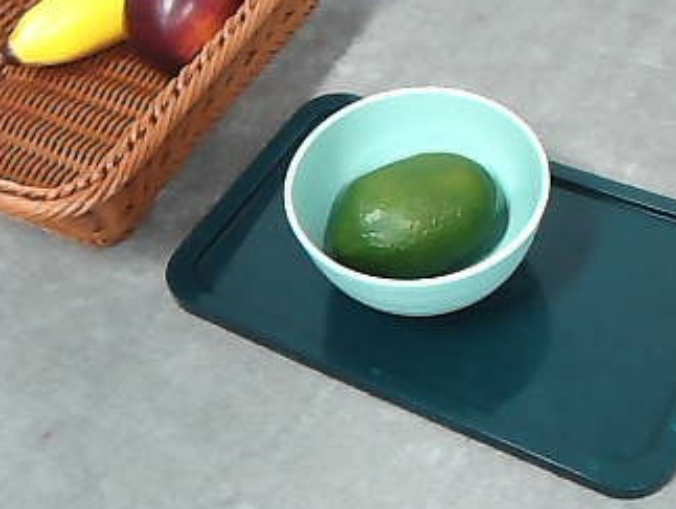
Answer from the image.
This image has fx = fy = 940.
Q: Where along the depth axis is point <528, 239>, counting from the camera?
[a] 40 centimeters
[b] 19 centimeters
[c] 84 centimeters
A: [a] 40 centimeters
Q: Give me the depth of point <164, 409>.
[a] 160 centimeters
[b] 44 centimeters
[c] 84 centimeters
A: [b] 44 centimeters
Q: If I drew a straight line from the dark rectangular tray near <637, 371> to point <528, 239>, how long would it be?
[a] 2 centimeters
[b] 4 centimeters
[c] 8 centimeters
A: [c] 8 centimeters
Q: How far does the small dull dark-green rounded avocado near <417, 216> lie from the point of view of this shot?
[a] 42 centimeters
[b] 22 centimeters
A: [a] 42 centimeters
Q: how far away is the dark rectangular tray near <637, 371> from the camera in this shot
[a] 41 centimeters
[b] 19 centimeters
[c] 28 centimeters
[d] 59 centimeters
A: [a] 41 centimeters
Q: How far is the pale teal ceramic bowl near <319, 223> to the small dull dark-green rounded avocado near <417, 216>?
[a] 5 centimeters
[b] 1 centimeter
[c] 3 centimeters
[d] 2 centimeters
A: [a] 5 centimeters
